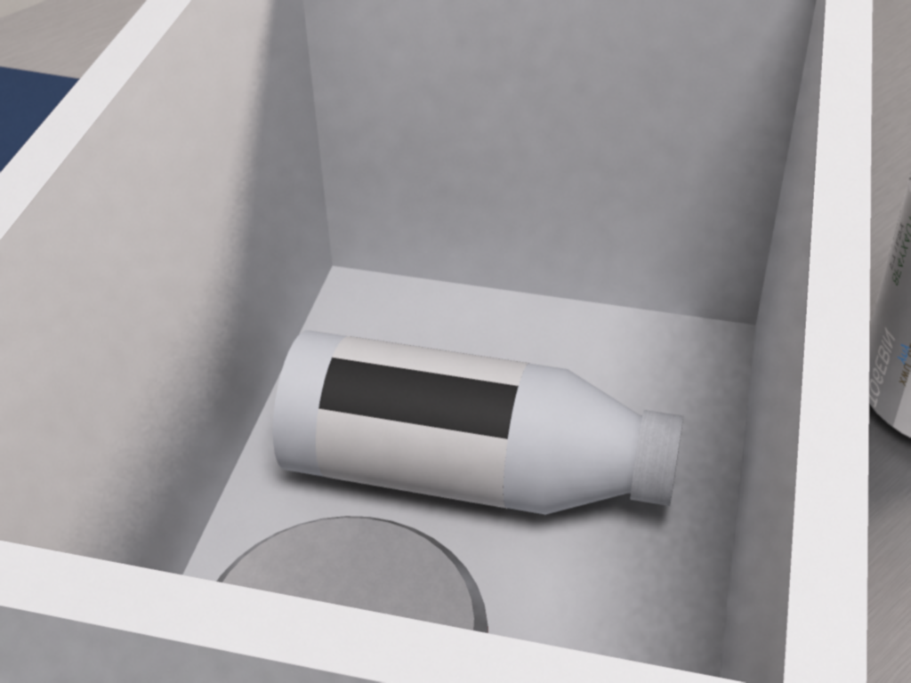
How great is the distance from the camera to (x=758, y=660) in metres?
0.26

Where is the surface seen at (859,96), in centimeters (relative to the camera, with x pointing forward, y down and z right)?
(32.2, -6.1, 10.1)

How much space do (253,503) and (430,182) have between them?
14.2 cm

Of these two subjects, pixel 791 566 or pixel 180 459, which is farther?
pixel 180 459

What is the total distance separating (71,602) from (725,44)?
0.30 meters

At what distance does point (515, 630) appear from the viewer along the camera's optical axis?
0.41m

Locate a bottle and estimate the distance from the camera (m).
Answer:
[465, 427], 0.412 m

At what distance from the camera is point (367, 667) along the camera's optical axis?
0.20 m

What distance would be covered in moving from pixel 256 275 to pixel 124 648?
0.819 feet

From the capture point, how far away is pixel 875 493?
1.469 feet

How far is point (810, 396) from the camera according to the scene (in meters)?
0.25

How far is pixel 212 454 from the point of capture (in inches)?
17.12

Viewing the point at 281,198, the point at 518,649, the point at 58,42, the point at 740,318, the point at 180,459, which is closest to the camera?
the point at 518,649

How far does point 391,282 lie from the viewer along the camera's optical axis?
532 mm

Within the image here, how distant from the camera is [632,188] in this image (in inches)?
18.82

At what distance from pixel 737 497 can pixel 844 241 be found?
0.18 metres

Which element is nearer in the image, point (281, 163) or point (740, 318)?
point (281, 163)

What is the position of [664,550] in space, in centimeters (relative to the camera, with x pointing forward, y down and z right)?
(42.8, 6.9, 6.9)
